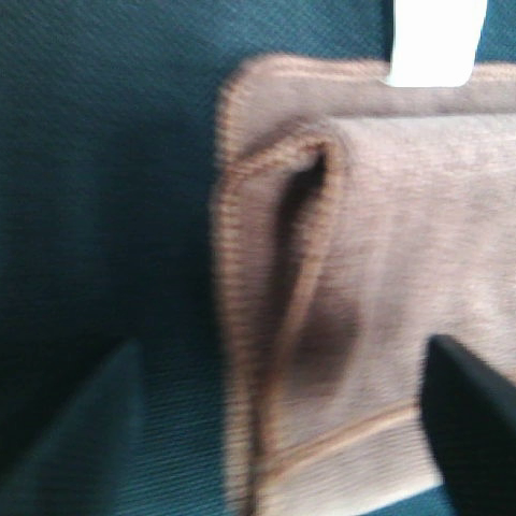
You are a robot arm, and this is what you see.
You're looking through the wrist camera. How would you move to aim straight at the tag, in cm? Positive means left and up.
(-4.7, 6.9)
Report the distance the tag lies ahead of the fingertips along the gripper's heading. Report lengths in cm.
6.7
